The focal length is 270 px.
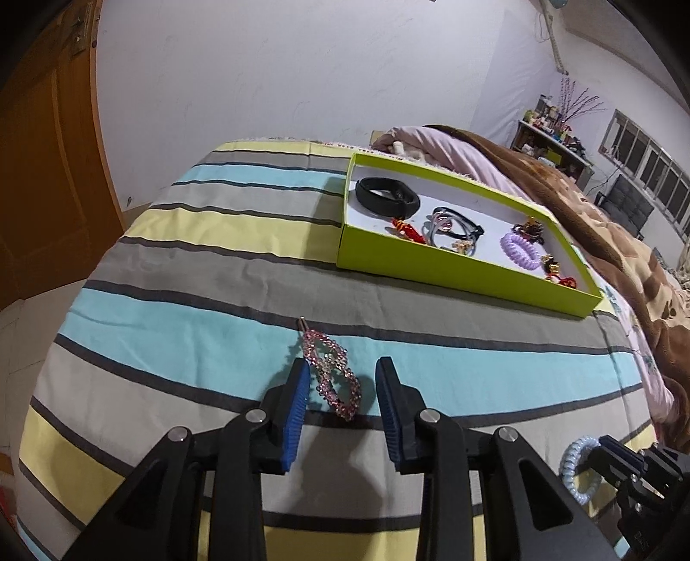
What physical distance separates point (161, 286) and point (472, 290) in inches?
8.59

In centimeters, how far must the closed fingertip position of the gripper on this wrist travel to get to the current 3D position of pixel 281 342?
3.3

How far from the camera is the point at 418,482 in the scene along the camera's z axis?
0.323 ft

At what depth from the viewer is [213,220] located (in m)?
0.193

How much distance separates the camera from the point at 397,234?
8.41 inches

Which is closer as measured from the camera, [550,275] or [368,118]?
[550,275]

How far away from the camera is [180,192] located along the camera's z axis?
0.217 metres

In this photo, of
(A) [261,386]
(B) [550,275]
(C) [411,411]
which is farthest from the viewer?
(B) [550,275]

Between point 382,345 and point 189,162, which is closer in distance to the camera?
point 382,345

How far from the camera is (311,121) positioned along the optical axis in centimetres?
102.0

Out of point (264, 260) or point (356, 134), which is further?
point (356, 134)

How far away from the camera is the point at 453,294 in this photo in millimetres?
180

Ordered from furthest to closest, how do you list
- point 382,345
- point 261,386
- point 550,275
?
point 550,275, point 382,345, point 261,386

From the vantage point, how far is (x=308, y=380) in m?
0.112

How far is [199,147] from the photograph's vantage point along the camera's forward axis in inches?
34.58

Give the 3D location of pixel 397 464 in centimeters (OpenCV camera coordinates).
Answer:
(1.7, 5.1, 6.7)

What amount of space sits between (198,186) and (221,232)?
9.4cm

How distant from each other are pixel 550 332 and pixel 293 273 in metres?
0.215

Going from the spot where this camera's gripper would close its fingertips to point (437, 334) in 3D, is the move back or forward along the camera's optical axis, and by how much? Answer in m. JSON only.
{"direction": "forward", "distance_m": 0.025}

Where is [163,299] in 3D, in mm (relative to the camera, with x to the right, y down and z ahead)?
(-109, 2, 137)

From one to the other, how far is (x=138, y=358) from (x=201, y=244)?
95 mm

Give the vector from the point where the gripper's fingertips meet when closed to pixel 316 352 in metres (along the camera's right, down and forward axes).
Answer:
(-0.012, -0.007, 0.000)

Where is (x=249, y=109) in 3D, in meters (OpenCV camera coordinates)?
(-0.382, -0.778, 0.856)

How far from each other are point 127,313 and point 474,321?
229mm

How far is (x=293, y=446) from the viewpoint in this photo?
0.075m

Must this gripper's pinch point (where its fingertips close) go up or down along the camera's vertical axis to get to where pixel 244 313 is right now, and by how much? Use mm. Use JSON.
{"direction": "up", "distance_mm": 25}

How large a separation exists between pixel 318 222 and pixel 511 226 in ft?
0.809
